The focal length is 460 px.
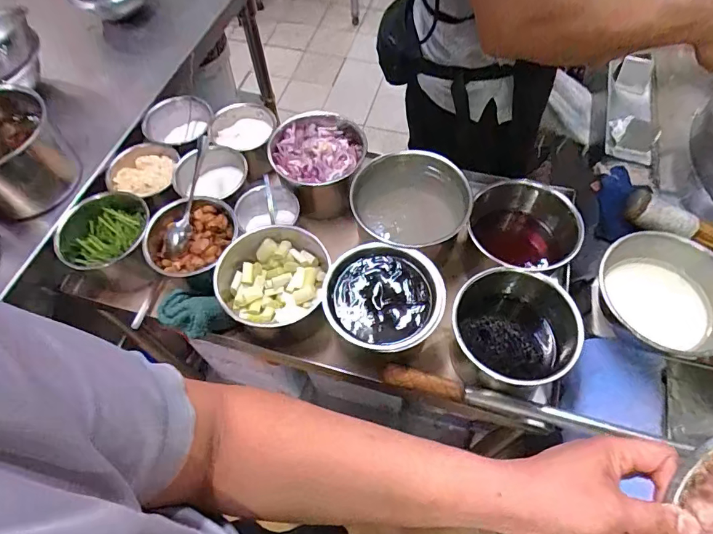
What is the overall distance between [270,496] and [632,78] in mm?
887

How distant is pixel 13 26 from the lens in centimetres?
82.7

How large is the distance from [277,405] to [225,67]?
1080mm

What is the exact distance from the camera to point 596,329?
2.074 feet

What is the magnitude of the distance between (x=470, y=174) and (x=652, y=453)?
0.580m

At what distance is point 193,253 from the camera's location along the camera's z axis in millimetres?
691

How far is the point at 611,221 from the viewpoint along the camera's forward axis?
2.408 feet

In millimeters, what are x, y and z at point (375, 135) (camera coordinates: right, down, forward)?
(79, -556, 1939)

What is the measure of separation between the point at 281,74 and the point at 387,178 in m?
1.814

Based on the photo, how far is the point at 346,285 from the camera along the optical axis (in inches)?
24.40

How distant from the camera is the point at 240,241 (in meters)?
0.664

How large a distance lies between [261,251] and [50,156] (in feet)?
1.190

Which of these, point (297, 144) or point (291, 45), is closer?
point (297, 144)

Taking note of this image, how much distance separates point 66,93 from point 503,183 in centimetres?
86.9

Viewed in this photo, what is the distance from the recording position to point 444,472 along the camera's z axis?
331 mm

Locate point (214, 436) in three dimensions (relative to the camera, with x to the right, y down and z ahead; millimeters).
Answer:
(-100, 120, 325)

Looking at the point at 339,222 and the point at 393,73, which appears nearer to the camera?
the point at 339,222

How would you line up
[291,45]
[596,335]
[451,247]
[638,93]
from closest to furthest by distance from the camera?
[596,335] < [451,247] < [638,93] < [291,45]

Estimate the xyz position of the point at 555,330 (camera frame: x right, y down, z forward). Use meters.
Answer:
(0.258, 0.082, 0.595)

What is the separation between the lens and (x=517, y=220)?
0.729 metres

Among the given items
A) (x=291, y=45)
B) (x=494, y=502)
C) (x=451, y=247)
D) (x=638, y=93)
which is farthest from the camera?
(x=291, y=45)

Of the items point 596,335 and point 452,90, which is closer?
point 596,335

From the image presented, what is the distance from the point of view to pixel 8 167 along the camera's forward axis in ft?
2.261
